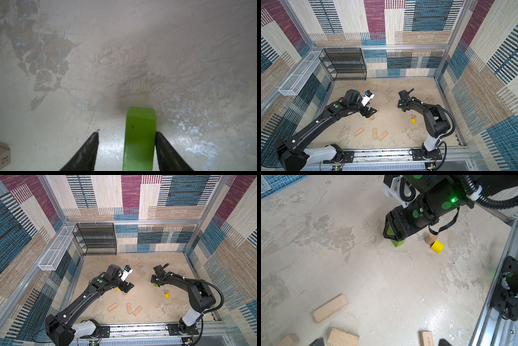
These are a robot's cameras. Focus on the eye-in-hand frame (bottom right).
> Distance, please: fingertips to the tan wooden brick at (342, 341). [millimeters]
209 mm
